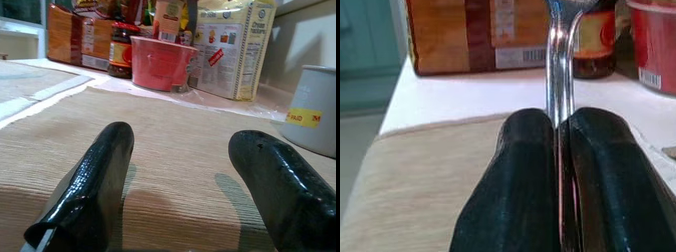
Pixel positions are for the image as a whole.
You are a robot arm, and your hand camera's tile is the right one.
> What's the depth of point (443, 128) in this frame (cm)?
Depth: 34.8 centimetres.
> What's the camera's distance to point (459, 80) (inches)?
That's 18.1 inches.
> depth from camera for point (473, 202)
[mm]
Around 71 millimetres.
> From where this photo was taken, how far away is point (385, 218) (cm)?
Somewhere near 24.8 centimetres.
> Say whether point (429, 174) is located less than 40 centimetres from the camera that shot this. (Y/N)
Y
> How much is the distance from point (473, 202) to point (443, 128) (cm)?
My estimate is 28.1 centimetres.
